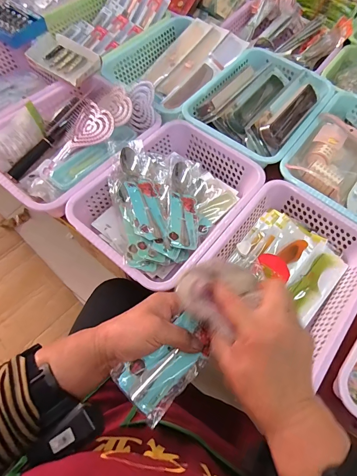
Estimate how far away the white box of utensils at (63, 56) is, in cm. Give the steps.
Edge pixels: (35, 41), (94, 73)
Physical size ≈ 16.2 cm
Size in the image = √((94 - 35)² + (73 - 41)²) = 67 px
Focal length ≈ 300 px
Distance from the camera = focal length × physical size / size in the image = 300 × 16.2 / 67 = 72.5 cm
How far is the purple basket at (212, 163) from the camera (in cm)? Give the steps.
Edge pixels: (215, 138), (111, 261)
Physical size ≈ 31.7 cm
Size in the image = √((215 - 111)² + (261 - 138)²) = 161 px
Distance from the camera = focal length × physical size / size in the image = 300 × 31.7 / 161 = 59.1 cm
